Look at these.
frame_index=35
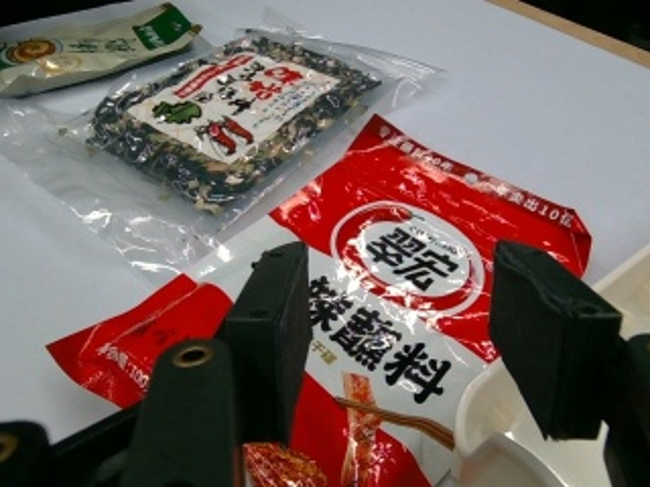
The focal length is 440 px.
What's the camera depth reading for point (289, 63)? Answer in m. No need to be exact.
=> 0.36 metres
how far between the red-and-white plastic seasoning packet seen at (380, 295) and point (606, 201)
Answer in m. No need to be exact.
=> 0.16 metres
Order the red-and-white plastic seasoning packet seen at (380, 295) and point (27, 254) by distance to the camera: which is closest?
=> The red-and-white plastic seasoning packet seen at (380, 295)
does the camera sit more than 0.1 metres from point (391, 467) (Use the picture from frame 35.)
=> Yes
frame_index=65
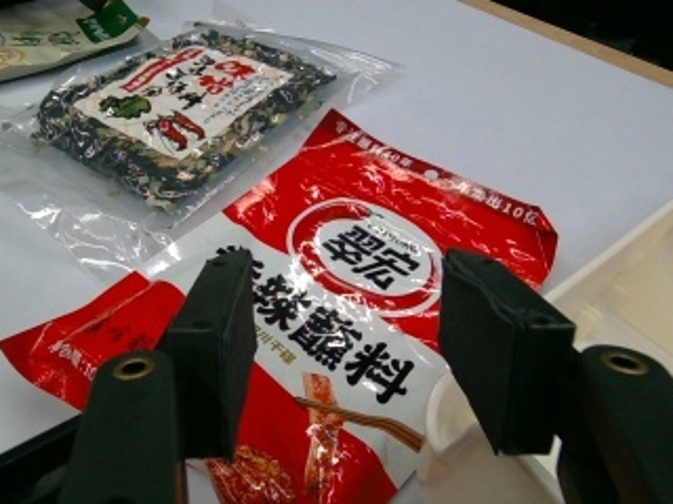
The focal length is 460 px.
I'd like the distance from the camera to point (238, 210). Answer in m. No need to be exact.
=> 0.25 metres
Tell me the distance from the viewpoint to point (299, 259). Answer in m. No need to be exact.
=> 0.23 metres
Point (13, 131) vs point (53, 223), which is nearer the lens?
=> Point (53, 223)
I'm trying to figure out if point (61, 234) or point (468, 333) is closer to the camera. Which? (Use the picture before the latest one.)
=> Point (468, 333)
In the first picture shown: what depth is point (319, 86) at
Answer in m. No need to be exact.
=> 0.33 metres
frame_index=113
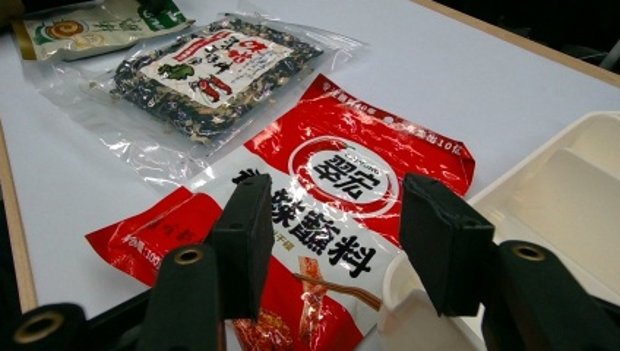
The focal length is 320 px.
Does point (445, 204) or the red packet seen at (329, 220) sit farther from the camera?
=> The red packet seen at (329, 220)
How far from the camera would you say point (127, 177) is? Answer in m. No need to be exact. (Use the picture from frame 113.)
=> 0.24 metres
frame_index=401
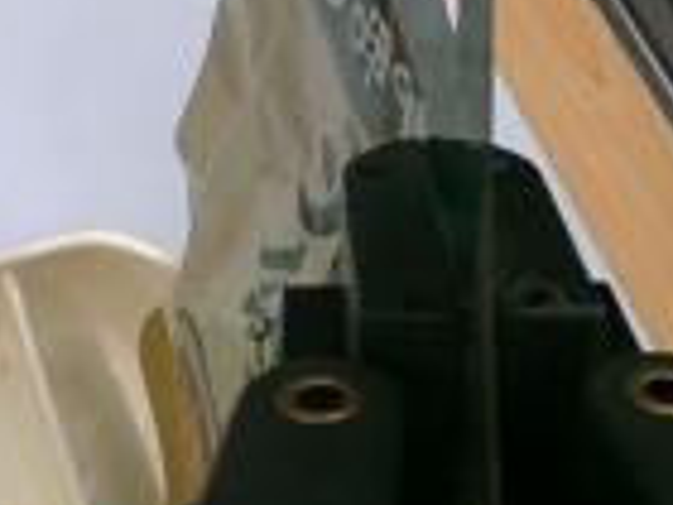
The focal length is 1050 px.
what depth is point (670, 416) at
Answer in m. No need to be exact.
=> 0.07 metres
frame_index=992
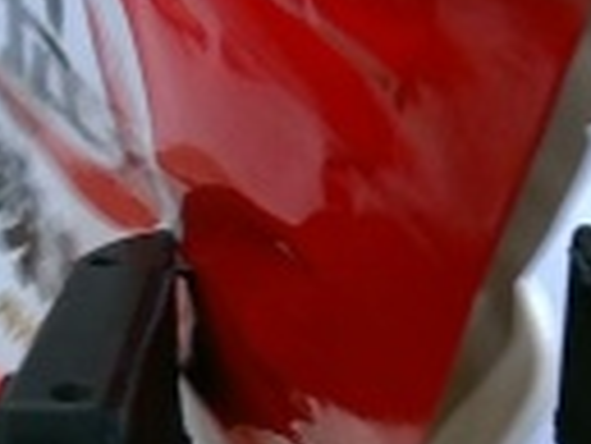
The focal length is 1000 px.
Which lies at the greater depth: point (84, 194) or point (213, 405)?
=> Point (84, 194)
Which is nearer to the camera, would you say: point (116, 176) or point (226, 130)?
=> Point (226, 130)
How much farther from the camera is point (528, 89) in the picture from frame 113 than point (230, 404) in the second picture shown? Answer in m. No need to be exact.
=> 0.25 metres
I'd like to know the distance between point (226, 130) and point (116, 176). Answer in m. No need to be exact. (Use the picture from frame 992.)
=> 0.03 metres
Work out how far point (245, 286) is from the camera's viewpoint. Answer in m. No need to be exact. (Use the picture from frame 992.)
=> 0.09 metres
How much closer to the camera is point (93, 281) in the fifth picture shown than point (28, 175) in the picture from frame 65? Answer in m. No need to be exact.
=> 0.16 metres
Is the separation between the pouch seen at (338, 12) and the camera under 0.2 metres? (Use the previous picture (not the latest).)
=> Yes
